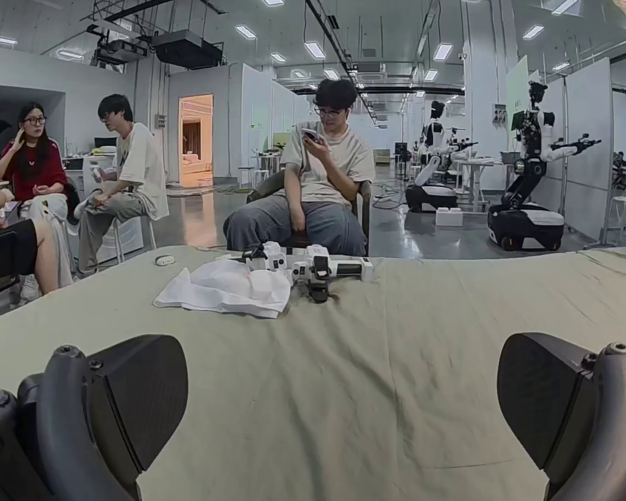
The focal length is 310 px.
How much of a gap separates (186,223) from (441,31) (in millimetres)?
6642

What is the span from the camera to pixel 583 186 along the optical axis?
231.9 centimetres

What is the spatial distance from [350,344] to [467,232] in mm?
2931

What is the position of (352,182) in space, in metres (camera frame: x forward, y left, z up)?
(1.556, -0.204, 0.348)

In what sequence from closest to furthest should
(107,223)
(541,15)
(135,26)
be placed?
(107,223)
(541,15)
(135,26)

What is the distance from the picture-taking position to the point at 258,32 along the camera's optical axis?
644.8 cm

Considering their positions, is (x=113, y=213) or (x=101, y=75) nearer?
(x=113, y=213)

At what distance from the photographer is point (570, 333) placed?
49.5 centimetres

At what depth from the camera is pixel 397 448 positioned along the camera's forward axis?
0.35 meters

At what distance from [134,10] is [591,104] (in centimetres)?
723.0

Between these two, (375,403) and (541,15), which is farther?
(541,15)

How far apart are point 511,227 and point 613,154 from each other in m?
1.22

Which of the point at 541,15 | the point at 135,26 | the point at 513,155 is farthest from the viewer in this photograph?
the point at 135,26

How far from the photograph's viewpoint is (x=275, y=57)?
22.705ft

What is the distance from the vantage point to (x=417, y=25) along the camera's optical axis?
5.82 meters

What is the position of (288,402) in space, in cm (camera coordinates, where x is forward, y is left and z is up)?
(44.2, 4.0, -23.3)

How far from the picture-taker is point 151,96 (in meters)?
6.25

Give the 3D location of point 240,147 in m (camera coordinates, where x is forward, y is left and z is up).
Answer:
(6.768, 1.717, 2.321)

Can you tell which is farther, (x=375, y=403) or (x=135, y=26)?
(x=135, y=26)

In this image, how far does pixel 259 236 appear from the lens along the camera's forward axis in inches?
48.82

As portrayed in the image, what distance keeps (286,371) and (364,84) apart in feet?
26.44

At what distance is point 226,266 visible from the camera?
2.742 ft

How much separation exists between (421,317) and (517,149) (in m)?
2.85
